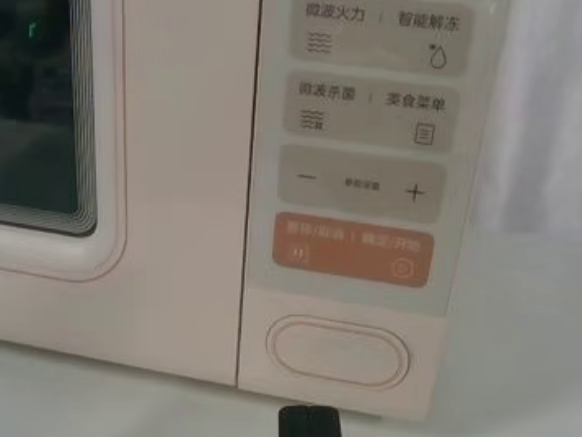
closest between the spot at (43, 434) and the spot at (514, 335):
the spot at (43, 434)
distance between the spot at (261, 10) and the orange button at (354, 251):
0.093 m
